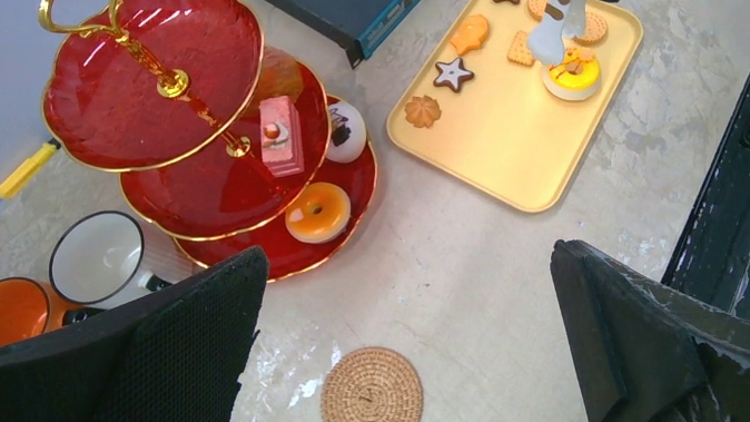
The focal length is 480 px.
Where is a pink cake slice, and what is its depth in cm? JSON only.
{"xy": [283, 147], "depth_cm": 41.5}
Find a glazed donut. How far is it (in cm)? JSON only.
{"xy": [318, 211], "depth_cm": 51.1}
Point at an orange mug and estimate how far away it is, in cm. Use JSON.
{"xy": [13, 311], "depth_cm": 45.7}
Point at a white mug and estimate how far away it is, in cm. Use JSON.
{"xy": [111, 249], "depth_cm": 45.9}
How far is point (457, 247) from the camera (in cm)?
52.0
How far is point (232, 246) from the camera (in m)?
0.501
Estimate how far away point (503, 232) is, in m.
0.523
